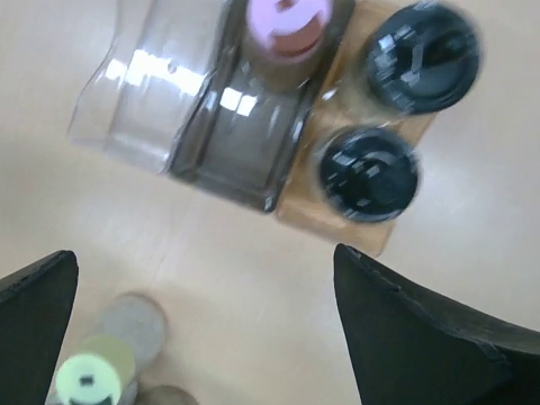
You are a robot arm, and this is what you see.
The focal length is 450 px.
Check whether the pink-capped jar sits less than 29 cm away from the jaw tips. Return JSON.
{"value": true}
